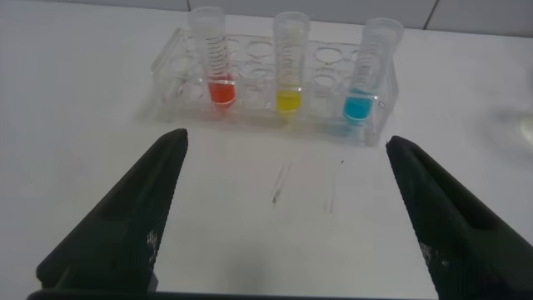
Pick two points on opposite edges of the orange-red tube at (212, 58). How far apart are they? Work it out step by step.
Actual size ≈ 3.0 cm
Opposite edges: (198, 61), (229, 55)
Apparent size = √((229 − 198)² + (61 − 55)²) = 32 px
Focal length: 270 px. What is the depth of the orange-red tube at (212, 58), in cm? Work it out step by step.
Distance = focal length × actual size / apparent size = 270 × 3.0 / 32 = 25.3 cm
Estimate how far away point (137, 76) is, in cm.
37.3
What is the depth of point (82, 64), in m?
0.39
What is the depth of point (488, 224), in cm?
7.6
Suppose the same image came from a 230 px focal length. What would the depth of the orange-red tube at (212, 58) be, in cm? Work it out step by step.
Distance = focal length × actual size / apparent size = 230 × 3.0 / 32 = 21.6 cm
